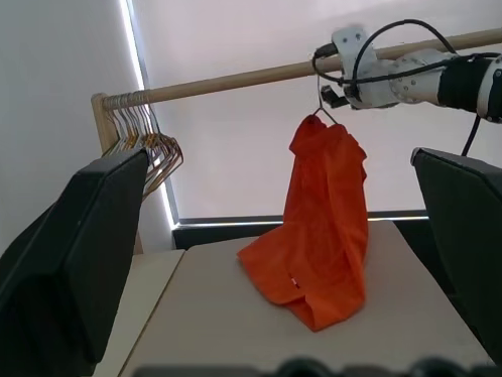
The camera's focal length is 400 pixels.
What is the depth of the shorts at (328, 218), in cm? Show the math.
Real span ≈ 26.9 cm
Edge pixels: (287, 308), (361, 149)
Apparent span = √((361 - 287)² + (308 - 149)²) = 175 px
Distance = focal length × real span / apparent span = 400 × 26.9 / 175 = 61.5 cm
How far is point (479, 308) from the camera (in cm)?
7.9
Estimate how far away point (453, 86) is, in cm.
41.4
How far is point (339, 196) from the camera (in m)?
0.622
